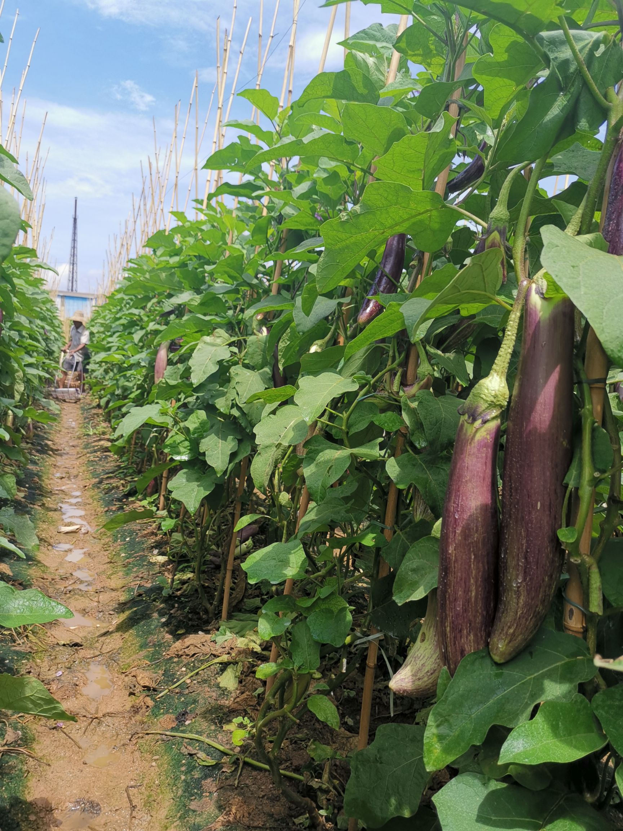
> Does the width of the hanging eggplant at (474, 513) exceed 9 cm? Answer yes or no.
No
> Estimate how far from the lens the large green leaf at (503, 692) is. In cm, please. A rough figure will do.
Roughly 76 cm
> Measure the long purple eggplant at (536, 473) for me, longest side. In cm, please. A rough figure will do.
Roughly 28 cm
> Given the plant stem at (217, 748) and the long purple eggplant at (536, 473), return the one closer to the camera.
The long purple eggplant
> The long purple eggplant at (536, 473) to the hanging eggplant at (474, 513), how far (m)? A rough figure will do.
Roughly 0.06 m
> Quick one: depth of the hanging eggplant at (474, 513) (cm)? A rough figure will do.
Roughly 74 cm
